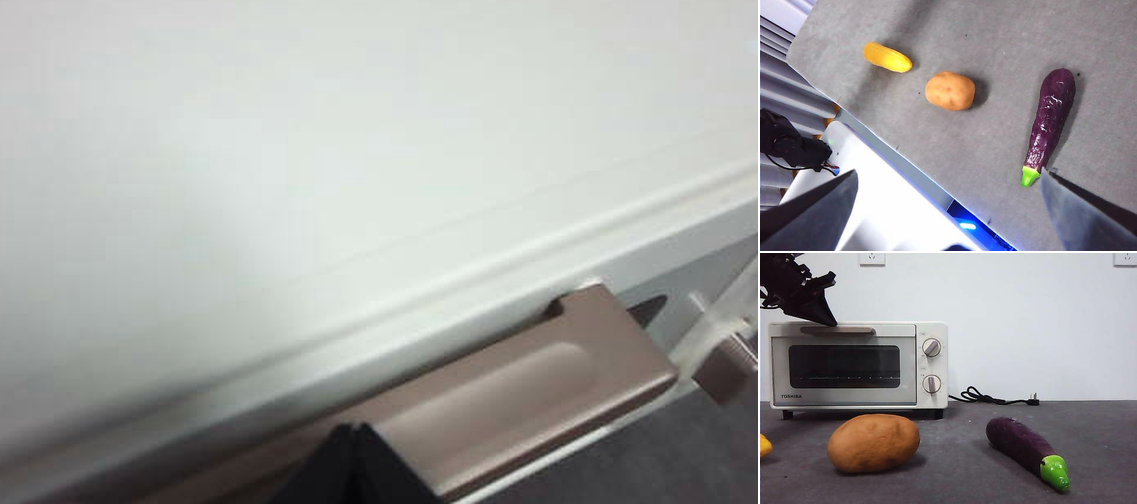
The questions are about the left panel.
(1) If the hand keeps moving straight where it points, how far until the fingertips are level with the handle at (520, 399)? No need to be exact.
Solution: 2 centimetres
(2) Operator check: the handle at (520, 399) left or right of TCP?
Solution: Right
